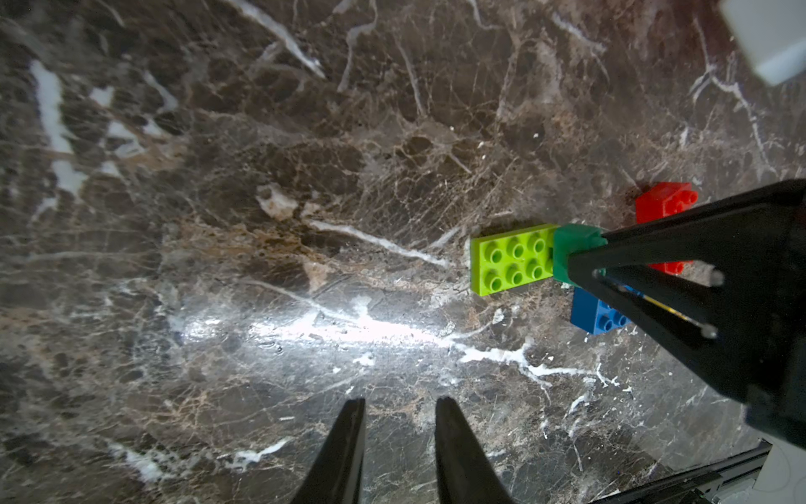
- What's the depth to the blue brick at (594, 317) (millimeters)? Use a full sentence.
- Relative to the camera, the blue brick at (594, 317) sits at a depth of 202 millimeters.
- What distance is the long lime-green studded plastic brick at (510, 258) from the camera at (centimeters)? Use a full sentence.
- From the viewpoint of this photo, the long lime-green studded plastic brick at (510, 258) is 16.9 centimeters away.
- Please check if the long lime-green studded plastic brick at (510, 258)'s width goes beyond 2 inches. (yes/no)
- No
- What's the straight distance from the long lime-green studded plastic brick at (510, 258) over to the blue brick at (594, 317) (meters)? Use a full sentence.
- The real-world distance between the long lime-green studded plastic brick at (510, 258) and the blue brick at (594, 317) is approximately 0.091 meters.
